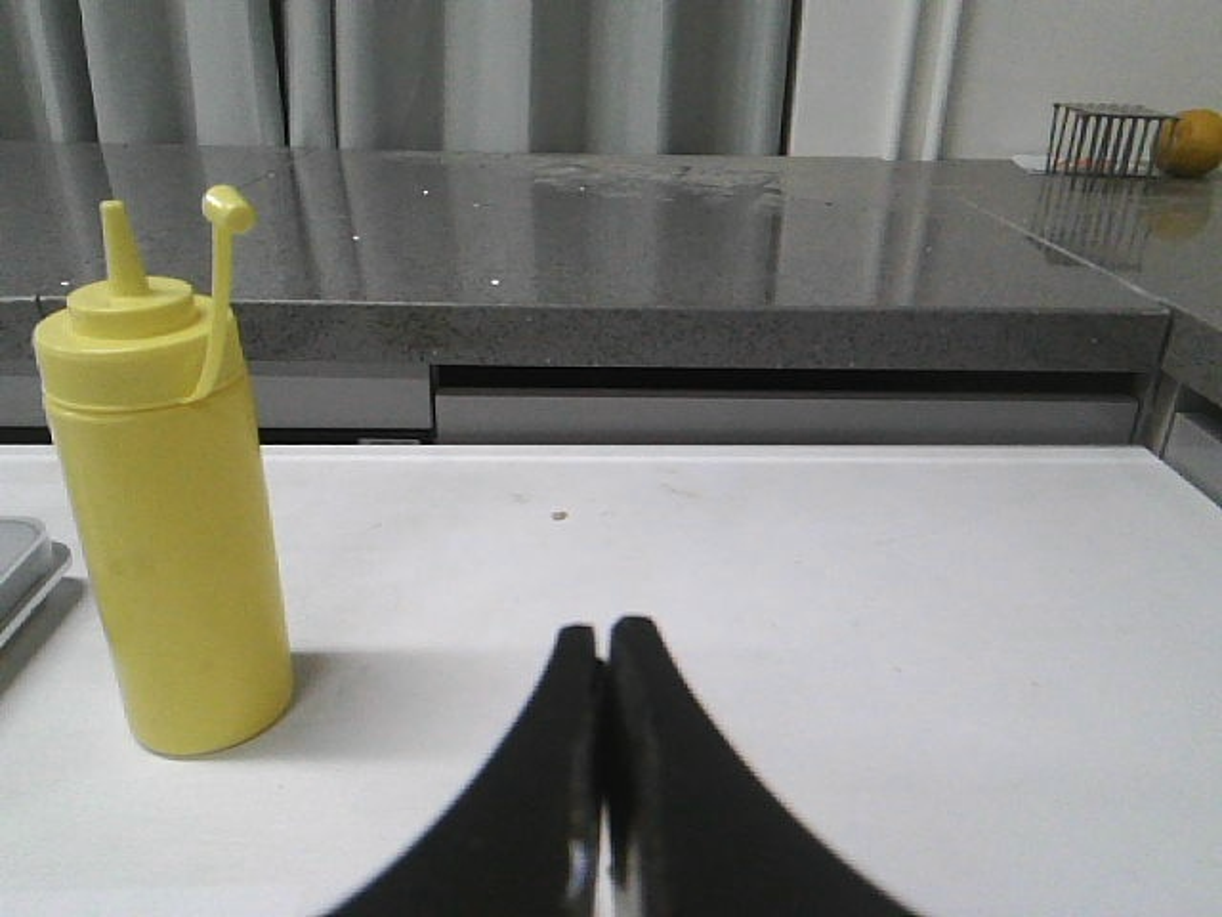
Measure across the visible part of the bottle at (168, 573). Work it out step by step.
Actual size ~ 17.9 cm
Edge pixels: (144, 268), (183, 756)
Size in the image = sqrt((183 - 144)**2 + (756 - 268)**2) = 490 px
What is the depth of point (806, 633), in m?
0.432
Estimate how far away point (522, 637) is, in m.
0.427
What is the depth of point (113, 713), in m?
0.376
